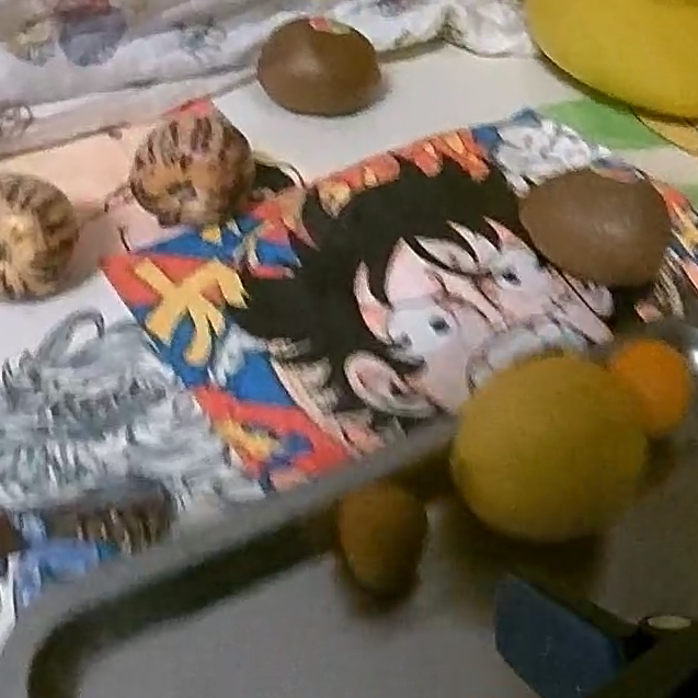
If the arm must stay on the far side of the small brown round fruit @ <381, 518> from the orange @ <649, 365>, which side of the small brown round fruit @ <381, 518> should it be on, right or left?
left
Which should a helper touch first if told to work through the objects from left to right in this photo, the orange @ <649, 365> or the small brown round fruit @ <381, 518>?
the small brown round fruit
